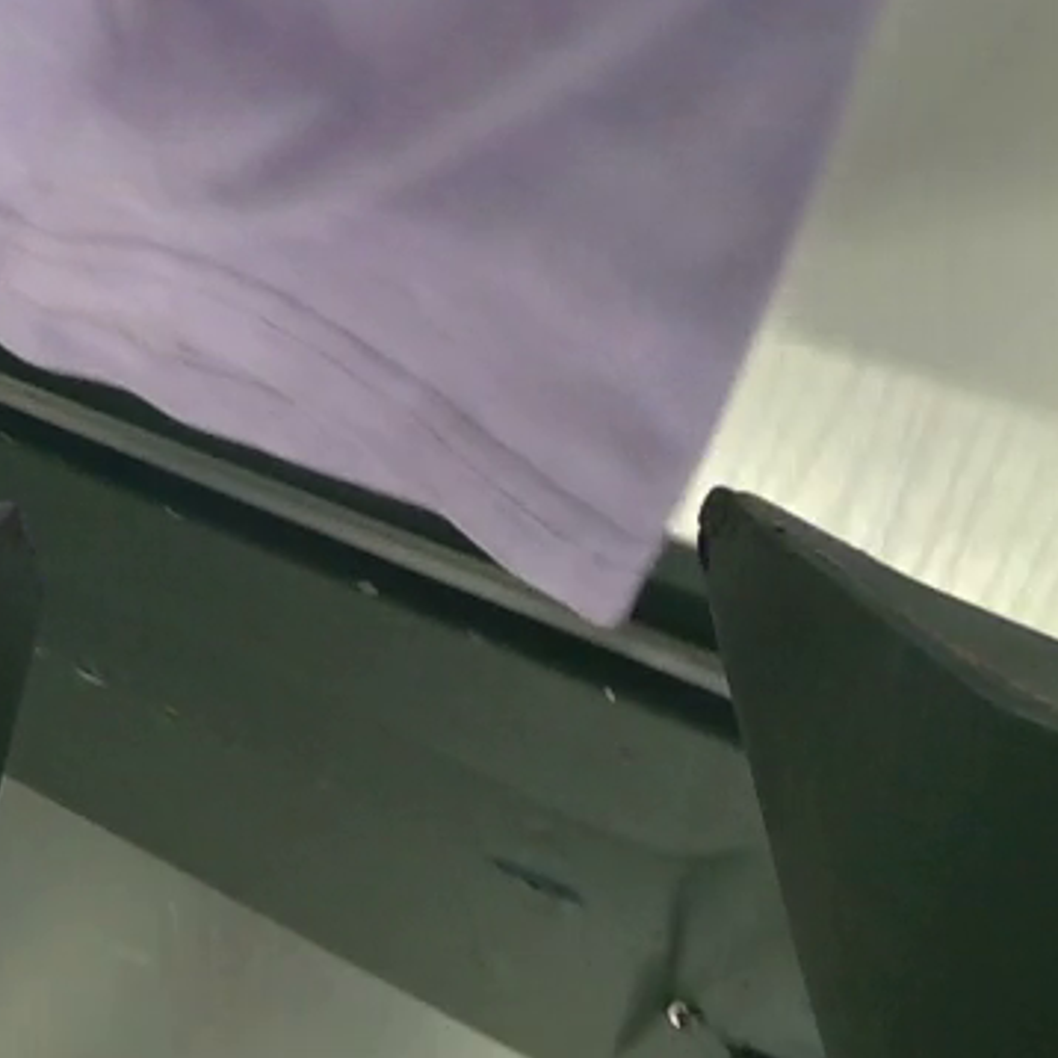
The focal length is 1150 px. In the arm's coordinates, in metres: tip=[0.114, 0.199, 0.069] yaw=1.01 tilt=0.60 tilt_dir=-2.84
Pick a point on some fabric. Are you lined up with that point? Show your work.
Fabric: at (409, 169)
Where the gripper would land if lowered vertically: (544, 320)
Error right in the image ≈ -0.027 m
Error up in the image ≈ 0.023 m
Image right, in the arm's axes = (cos(yaw), sin(yaw)) = (cos(1.01), sin(1.01)) = (0.532, 0.847)
Image up, in the arm's axes = (-sin(yaw), cos(yaw)) = (-0.847, 0.532)
Move = error right × image right + error up × image up = -0.027 × (0.532, 0.847) + 0.023 × (-0.847, 0.532) = (-0.034, -0.011) m
New position = tip + move = (0.114, 0.199) + (-0.034, -0.011) = (0.080, 0.188) m
Distance to move = √((-0.034)² + (-0.011)²) = 0.036 m
Lined up (within 0.02 m)? 0.036 ≥ 0.02, so no
